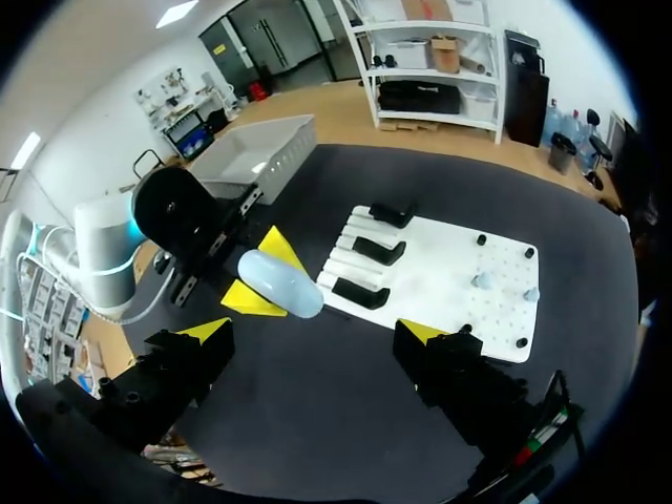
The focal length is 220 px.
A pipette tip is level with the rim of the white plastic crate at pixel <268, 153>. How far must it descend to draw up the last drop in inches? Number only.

3

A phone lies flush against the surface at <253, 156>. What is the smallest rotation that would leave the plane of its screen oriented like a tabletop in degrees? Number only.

3

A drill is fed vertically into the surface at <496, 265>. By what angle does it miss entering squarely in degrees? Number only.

1

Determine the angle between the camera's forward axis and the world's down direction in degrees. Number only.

35

